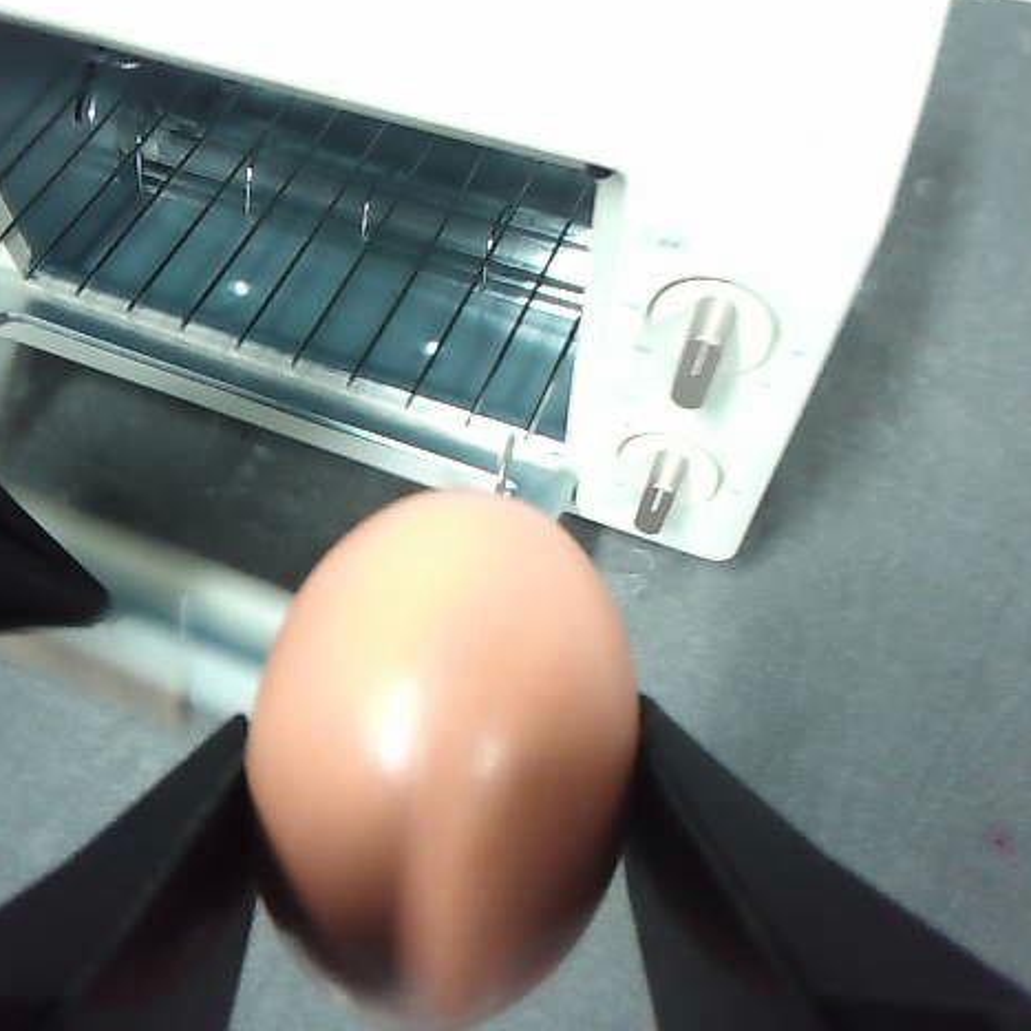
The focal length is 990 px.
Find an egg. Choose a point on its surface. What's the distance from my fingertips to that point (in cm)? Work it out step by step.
Where the fingertips would meet: at (442, 737), depth ~ 12.3 cm
Egg: at (444, 731), depth ~ 8.9 cm
Forward = object depth - fingertip depth = 8.9 - 12.3 = -3.4 cm
Right of the fingertips ~ 0.0 cm
Down from the fingertips ~ -0.9 cm
Total distance = sqrt(forward**2 + right**2 + down**2) = sqrt((-3.4)**2 + 0.0**2 + (-0.9)**2) = 3.5 cm
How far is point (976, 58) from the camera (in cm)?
59.1
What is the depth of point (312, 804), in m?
0.09
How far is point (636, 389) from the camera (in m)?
0.32
